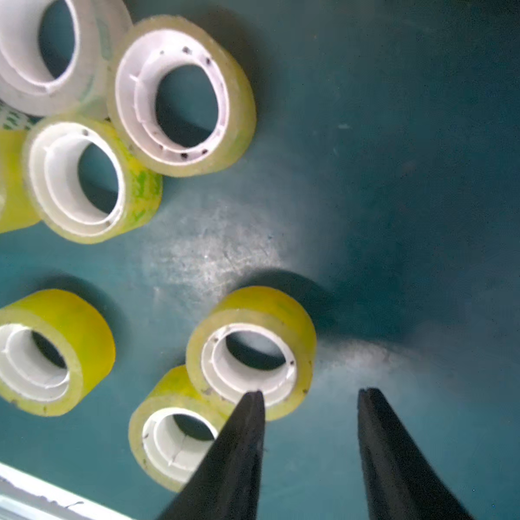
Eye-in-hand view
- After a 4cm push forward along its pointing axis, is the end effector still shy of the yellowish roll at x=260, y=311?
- Nope.
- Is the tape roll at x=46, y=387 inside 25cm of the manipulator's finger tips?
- Yep.
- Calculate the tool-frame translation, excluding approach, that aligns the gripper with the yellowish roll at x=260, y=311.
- Left by 16mm, up by 25mm.
